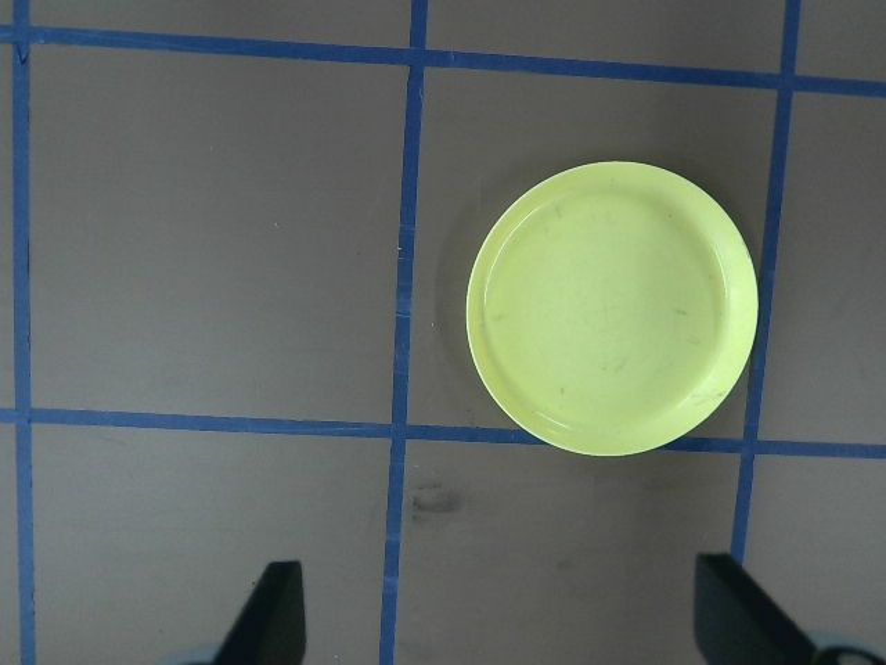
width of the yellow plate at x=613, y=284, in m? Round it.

roughly 0.19 m

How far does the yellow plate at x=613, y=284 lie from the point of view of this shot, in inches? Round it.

That's 16 in.

